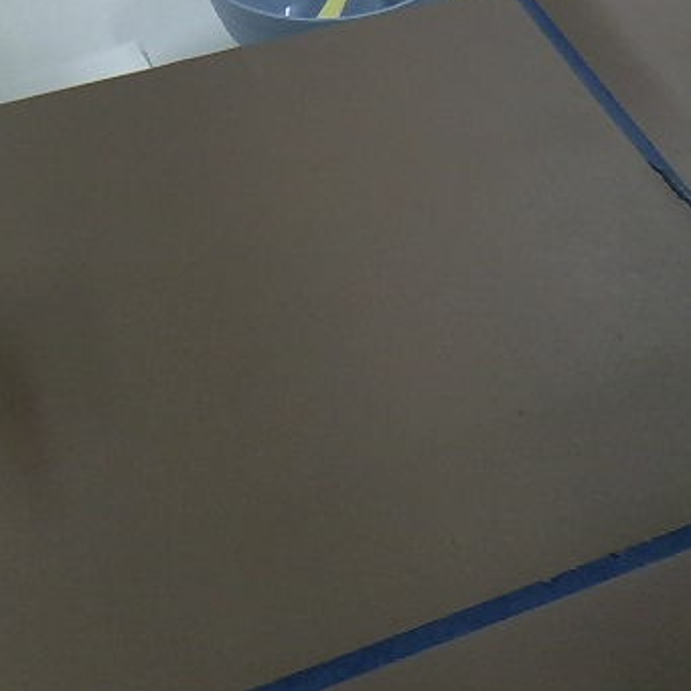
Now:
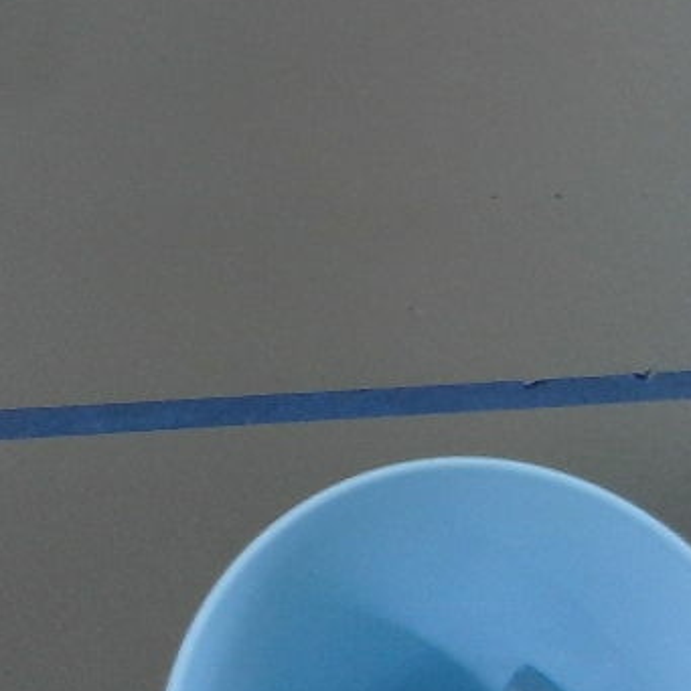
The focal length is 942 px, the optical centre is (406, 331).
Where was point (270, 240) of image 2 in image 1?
[337, 508]
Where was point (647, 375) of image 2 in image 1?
[619, 554]
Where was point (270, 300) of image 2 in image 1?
[358, 561]
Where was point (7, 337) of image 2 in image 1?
[191, 645]
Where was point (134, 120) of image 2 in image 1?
[194, 421]
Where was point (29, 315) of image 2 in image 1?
[197, 621]
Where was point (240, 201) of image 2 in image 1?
[302, 478]
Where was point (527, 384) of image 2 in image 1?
[547, 582]
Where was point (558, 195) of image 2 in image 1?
[519, 413]
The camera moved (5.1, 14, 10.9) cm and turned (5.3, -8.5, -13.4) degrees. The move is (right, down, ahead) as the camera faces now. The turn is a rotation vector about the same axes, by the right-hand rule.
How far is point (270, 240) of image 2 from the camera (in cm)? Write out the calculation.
Same point in image 1: (337, 508)
Lens distortion: small
With the camera's turn undone = (337, 508) rotated by (-5.3, 8.5, 13.4) degrees = (426, 594)
Shift in y = 594 - 240 = 354 px
Pixels from centre = 594 - 331 = 263 px
Depth = (focal length * move down - pixels from centre * move ahead) / shift = (942 * 14 - 263 * 10.9) / 354 = (13188 - 2866.7) / 354 = 10321.3 / 354 = 29.2 cm
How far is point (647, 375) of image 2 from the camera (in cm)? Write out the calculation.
Same point in image 1: (619, 554)
Lens distortion: small
With the camera's turn undone = (619, 554) rotated by (-5.3, 8.5, 13.4) degrees = (706, 724)
Shift in y = 724 - 375 = 349 px
Pixels from centre = 724 - 331 = 393 px
Depth = (focal length * move down - pixels from centre * move ahead) / shift = (942 * 14 - 393 * 10.9) / 349 = (13188 - 4283.7) / 349 = 8904.3 / 349 = 25.5 cm
